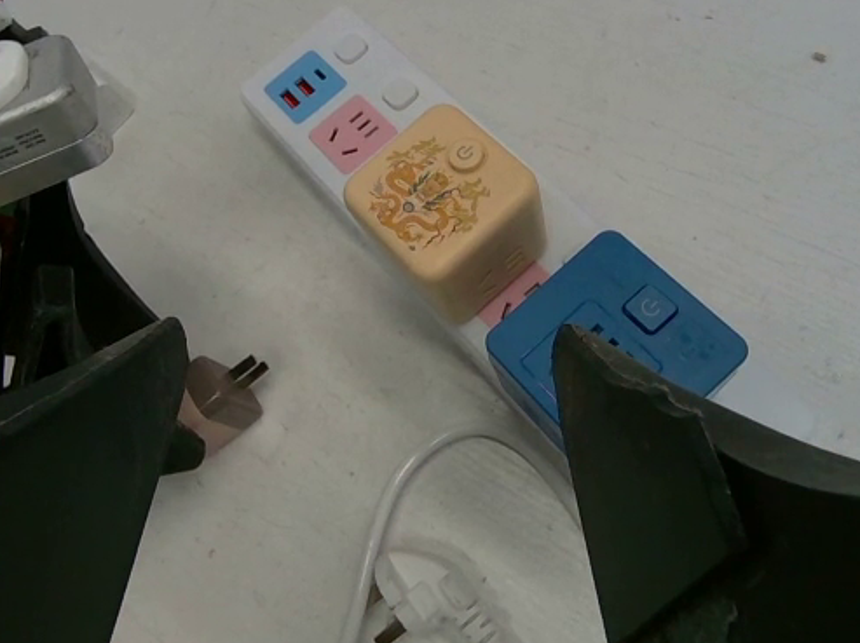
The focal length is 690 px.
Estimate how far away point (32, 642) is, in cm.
9.0
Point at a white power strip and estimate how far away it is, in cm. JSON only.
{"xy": [374, 79], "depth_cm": 34.6}
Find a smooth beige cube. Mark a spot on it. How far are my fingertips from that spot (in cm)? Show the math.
Where the fingertips would meet: at (367, 340), depth ≈ 14.9 cm
Smooth beige cube: at (449, 201), depth ≈ 24.3 cm
Ahead = object depth - fingertip depth = 24.3 - 14.9 = 9.4 cm
Right of the fingertips ≈ 2.5 cm
Down from the fingertips ≈ -3.9 cm
Distance = sqrt(ahead^2 + right^2 + down^2) = sqrt(9.4^2 + 2.5^2 + (-3.9)^2) = 10.5 cm
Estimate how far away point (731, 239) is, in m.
0.304
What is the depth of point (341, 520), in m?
0.297
